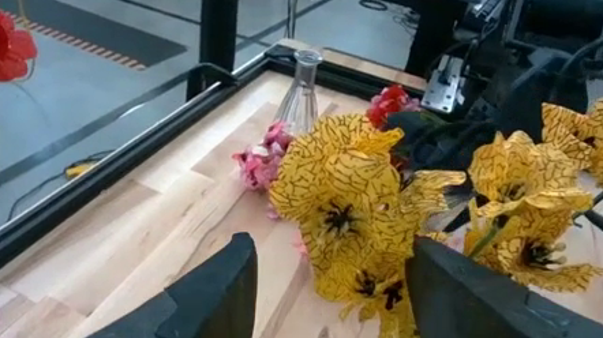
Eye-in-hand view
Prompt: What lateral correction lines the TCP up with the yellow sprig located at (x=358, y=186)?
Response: right 0.6 cm

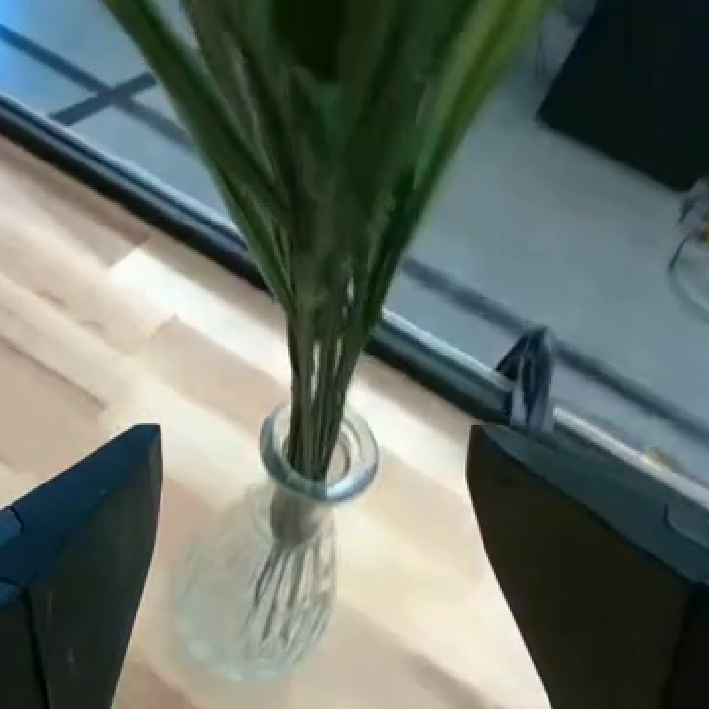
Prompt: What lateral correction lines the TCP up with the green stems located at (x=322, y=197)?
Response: left 0.3 cm

